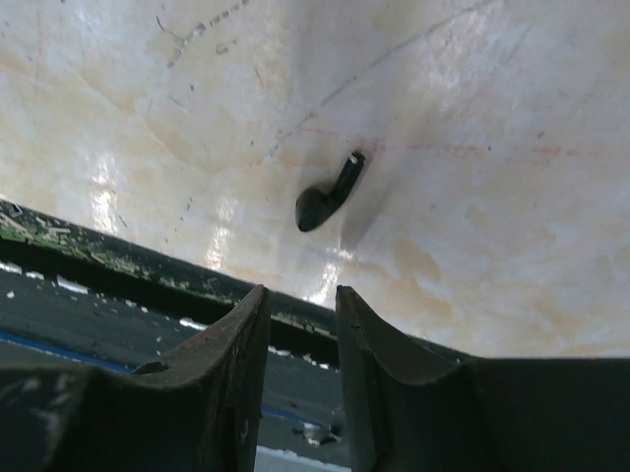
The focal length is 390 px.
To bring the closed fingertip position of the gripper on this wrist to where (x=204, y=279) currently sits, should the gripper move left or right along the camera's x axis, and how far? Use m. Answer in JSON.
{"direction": "left", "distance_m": 0.054}

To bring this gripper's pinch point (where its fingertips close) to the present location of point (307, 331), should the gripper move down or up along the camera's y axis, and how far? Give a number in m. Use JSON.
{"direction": "down", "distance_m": 0.031}

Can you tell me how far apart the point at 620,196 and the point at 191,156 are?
0.146m

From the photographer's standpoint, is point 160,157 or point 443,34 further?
point 160,157

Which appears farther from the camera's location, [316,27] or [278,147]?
[278,147]

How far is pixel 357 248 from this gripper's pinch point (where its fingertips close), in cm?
2.7

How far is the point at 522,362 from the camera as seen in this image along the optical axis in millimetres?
35

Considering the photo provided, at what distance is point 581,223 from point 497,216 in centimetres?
2.9

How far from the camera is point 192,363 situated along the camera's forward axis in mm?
76

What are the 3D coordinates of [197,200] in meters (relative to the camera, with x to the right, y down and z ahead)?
(-0.045, -0.015, 0.148)

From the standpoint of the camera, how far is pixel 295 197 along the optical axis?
0.467ft

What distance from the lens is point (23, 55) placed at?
0.390 ft

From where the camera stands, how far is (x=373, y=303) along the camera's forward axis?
174mm

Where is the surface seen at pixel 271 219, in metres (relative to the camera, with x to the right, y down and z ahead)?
(-0.017, -0.008, 0.150)

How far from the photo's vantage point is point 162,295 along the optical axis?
0.202 m

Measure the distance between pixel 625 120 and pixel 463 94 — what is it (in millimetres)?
48

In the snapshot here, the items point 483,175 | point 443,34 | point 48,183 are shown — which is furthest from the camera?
point 48,183

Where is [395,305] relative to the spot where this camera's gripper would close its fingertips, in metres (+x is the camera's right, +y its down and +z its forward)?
(0.040, 0.010, 0.025)

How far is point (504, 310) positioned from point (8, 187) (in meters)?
0.214

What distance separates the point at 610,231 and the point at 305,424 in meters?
0.197

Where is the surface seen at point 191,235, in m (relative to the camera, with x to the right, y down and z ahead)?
(-0.051, -0.002, 0.160)

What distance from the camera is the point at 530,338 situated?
17.8 centimetres

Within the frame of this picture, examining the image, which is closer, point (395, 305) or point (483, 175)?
point (483, 175)

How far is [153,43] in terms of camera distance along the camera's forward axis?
0.112 meters

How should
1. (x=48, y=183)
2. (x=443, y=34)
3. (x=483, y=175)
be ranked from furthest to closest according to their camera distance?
(x=48, y=183), (x=483, y=175), (x=443, y=34)

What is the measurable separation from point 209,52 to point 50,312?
0.172 m

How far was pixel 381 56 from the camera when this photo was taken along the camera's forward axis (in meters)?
0.108
